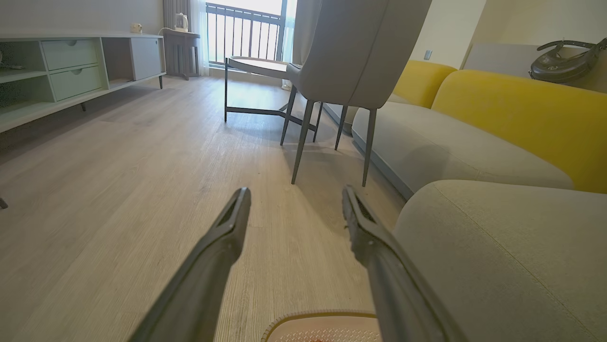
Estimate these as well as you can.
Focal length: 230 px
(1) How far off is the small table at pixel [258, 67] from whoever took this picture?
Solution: 140.0 centimeters
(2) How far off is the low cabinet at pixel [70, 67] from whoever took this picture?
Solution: 118.0 centimeters
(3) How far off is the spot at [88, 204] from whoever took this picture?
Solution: 81.4 centimeters
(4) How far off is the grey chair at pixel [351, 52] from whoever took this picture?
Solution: 87.7 centimeters
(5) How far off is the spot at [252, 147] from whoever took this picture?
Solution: 144.7 centimeters
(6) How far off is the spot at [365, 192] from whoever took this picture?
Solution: 117.7 centimeters
